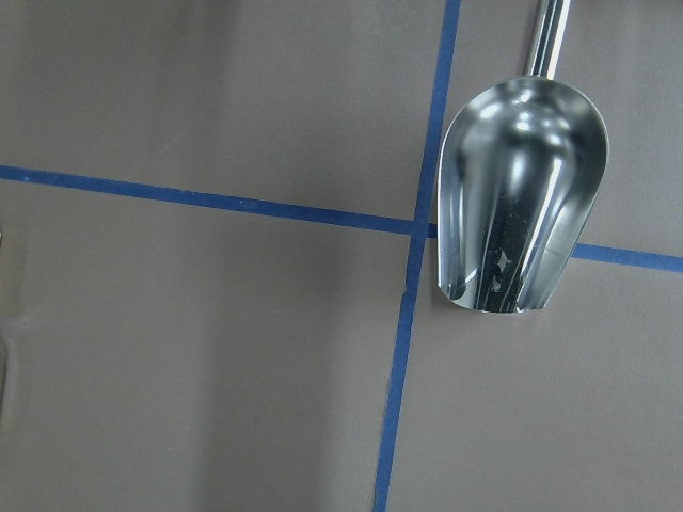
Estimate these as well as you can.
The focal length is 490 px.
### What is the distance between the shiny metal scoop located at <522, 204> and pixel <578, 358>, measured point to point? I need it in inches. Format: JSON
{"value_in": 4.6}

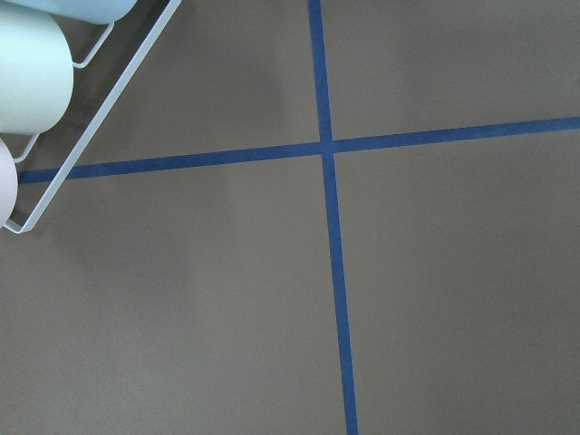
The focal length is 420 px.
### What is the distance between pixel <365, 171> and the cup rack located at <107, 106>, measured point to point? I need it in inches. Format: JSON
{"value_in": 8.2}

